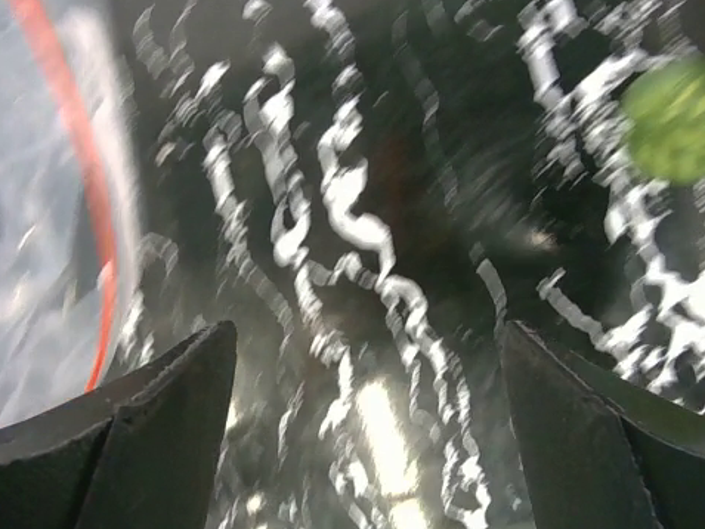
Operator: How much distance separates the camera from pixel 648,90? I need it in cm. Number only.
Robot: 26.3
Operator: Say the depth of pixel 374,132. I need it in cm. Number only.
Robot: 31.5
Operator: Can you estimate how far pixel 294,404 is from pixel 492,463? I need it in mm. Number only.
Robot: 117
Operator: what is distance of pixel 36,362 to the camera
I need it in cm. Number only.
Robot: 40.9
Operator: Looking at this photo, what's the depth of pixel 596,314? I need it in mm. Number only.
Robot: 282
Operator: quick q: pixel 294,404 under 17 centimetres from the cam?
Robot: No.
